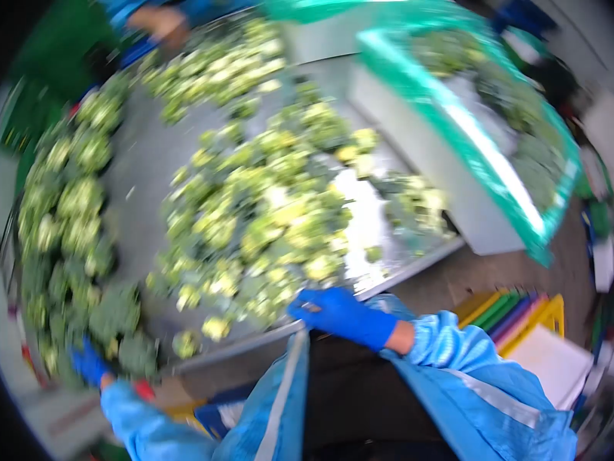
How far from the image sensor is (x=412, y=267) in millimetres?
487

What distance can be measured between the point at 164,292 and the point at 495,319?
1.29m

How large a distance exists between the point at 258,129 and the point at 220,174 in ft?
0.55

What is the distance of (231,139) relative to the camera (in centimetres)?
53.1

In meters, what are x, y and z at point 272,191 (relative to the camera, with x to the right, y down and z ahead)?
(-0.064, -0.072, 0.429)

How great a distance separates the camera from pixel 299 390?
251mm

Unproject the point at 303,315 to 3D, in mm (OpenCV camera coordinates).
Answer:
(-7, 129, 345)

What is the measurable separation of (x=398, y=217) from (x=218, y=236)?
381mm

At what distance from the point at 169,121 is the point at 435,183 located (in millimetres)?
737

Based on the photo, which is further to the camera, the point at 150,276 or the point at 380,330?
the point at 150,276

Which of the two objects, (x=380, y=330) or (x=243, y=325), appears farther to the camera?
(x=243, y=325)

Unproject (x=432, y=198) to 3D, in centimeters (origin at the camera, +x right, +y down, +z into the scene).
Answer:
(28.5, -7.4, 48.3)

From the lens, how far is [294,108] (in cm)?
54.8

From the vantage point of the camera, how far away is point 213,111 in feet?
1.88

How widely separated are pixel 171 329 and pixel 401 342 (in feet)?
1.86

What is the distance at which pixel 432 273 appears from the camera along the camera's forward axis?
133.7cm

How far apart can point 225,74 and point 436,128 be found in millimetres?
593

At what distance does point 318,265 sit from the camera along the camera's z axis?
458 millimetres

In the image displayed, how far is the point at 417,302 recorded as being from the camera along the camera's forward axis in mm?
1503

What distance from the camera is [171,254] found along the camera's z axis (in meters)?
0.49
